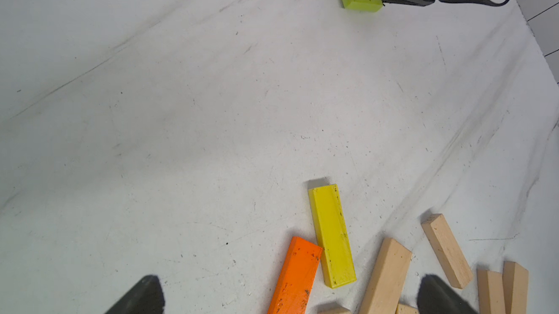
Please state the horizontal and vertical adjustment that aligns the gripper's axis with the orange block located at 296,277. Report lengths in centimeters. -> 1.2 centimeters to the right / 14.3 centimeters down.
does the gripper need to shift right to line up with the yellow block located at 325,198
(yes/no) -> Yes.
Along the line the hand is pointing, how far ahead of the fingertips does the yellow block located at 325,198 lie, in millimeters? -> Approx. 165 millimeters.
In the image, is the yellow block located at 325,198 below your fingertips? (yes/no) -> No.
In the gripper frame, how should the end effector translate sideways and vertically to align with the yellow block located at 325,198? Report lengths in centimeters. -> 4.2 centimeters to the right / 10.3 centimeters down.
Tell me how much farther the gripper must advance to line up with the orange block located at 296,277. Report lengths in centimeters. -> Approx. 11.0 centimeters.
